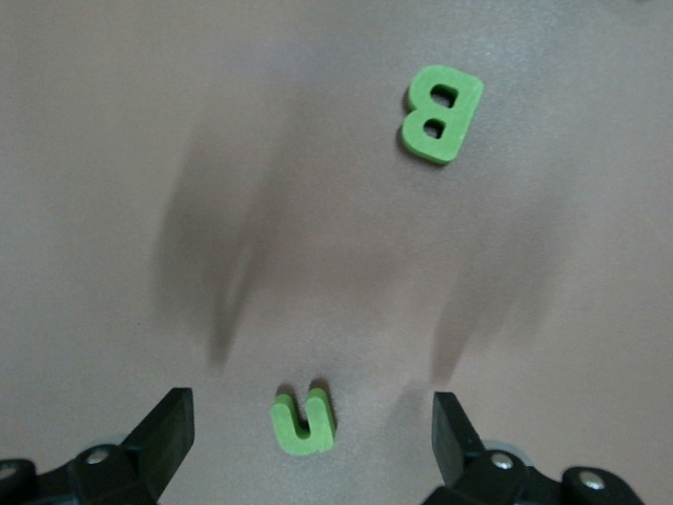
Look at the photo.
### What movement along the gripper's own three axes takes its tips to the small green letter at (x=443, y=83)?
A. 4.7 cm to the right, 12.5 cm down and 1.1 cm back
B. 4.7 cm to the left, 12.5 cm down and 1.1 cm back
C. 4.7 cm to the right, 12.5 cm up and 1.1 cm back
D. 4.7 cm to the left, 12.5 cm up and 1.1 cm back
C. 4.7 cm to the right, 12.5 cm up and 1.1 cm back

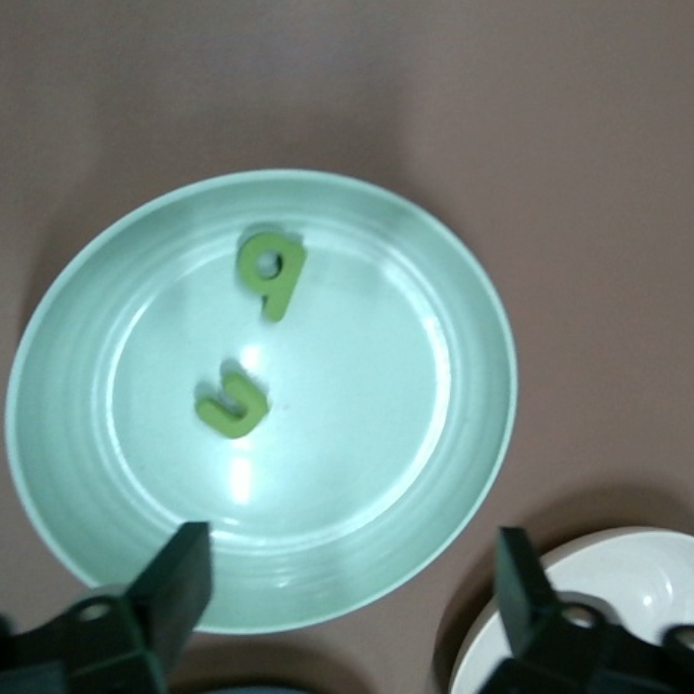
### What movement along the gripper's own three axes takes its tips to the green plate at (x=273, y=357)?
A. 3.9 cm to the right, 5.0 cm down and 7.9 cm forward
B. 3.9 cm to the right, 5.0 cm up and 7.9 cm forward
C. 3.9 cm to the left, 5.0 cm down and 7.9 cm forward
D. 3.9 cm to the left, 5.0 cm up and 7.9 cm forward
D. 3.9 cm to the left, 5.0 cm up and 7.9 cm forward

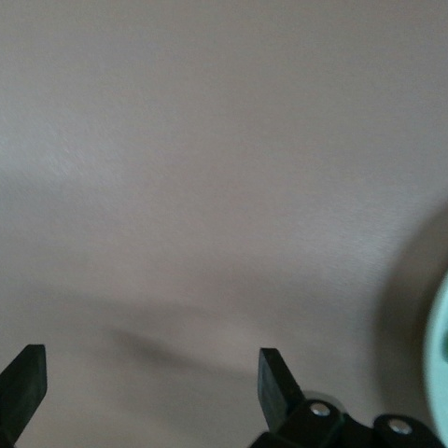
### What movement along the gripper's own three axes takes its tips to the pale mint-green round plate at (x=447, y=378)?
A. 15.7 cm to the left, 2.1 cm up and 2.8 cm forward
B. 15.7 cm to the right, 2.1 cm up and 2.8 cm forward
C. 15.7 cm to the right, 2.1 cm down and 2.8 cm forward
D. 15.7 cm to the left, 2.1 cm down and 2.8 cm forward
C. 15.7 cm to the right, 2.1 cm down and 2.8 cm forward

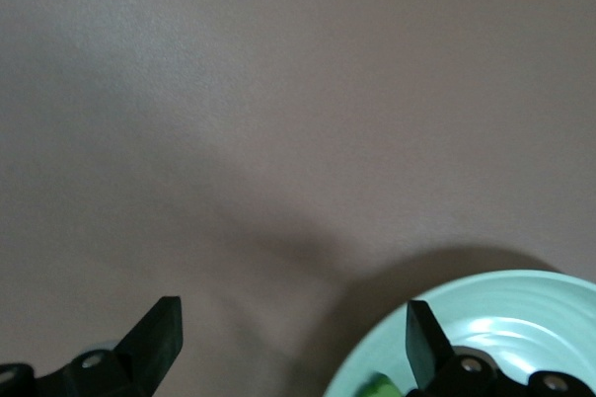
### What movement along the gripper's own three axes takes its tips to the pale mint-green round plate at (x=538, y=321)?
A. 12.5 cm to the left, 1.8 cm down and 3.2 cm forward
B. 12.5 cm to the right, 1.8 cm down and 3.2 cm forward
B. 12.5 cm to the right, 1.8 cm down and 3.2 cm forward

